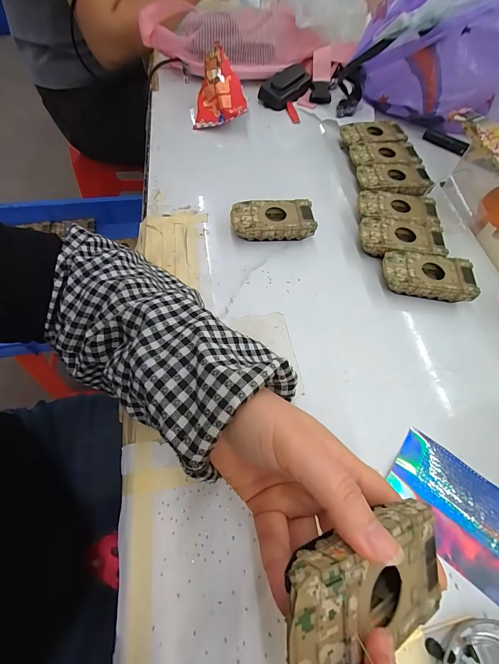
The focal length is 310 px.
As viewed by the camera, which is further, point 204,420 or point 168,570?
point 168,570

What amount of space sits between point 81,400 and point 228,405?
384mm

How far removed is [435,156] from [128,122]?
2.364 feet

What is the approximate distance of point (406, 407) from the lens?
0.287 m

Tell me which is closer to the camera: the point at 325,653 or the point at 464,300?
the point at 325,653

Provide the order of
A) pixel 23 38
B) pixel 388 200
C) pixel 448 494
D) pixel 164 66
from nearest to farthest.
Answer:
pixel 448 494, pixel 388 200, pixel 164 66, pixel 23 38

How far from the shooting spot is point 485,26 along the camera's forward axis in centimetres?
40.5

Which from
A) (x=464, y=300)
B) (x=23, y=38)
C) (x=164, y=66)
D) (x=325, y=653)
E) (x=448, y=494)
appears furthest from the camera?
(x=23, y=38)

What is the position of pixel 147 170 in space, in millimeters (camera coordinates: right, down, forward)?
(-145, -230, 429)

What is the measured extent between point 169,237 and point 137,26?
0.444m

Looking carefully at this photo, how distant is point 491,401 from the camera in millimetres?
298

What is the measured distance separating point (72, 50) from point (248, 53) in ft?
1.306

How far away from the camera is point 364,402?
11.33 inches

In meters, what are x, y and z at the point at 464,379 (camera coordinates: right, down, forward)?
(0.211, 0.046, 0.308)

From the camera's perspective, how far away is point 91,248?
27.2cm

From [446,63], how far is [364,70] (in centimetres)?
11.2

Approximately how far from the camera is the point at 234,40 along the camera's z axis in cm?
50.3

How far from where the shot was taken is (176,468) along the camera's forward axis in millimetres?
246

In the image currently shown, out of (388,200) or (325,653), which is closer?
(325,653)

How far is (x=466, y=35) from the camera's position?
16.38 inches

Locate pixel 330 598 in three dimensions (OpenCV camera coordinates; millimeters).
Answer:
(30, 101, 120)

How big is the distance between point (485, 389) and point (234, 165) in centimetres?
43.0

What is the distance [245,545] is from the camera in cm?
22.8
